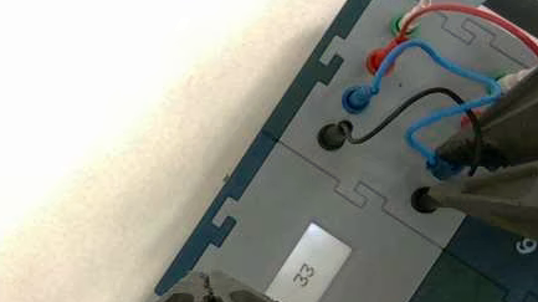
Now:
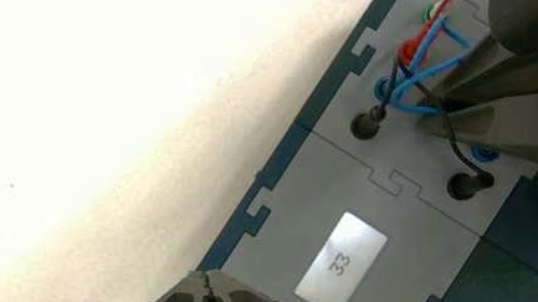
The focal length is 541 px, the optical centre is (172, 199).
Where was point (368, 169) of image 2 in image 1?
[334, 180]
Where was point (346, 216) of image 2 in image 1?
[311, 227]
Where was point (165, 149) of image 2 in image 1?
[134, 150]
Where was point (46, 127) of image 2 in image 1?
[12, 125]
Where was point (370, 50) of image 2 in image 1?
[338, 59]
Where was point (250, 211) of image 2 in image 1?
[215, 222]
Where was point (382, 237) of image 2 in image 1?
[346, 249]
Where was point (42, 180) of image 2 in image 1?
[8, 180]
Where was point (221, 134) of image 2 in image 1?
[191, 136]
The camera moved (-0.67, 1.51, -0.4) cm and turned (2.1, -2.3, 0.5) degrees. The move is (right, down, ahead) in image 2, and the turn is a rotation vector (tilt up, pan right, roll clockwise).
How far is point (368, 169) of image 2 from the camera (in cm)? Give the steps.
In image 1: (334, 180)
Lens distortion: small
Corrected for the turn = (334, 180) rotated by (-2.1, 2.3, -0.5) degrees = (358, 198)
Parallax in y = 198 - 169 = 29 px
Pixels from centre = 198 - 199 = -1 px
Depth = (focal length * move down - pixels from centre * move ahead) / parallax = (541 * 1.51 - (-1) * (-0.4)) / 29 = (816.91 - 0.4) / 29 = 816.51 / 29 = 28.2 cm
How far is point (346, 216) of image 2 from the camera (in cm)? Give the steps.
In image 1: (311, 227)
Lens distortion: small
Corrected for the turn = (311, 227) rotated by (-2.1, 2.3, -0.5) degrees = (335, 246)
Parallax in y = 246 - 216 = 30 px
Pixels from centre = 246 - 199 = 47 px
Depth = (focal length * move down - pixels from centre * move ahead) / parallax = (541 * 1.51 - 47 * (-0.4)) / 30 = (816.91 - (-18.8)) / 30 = 835.71 / 30 = 27.9 cm
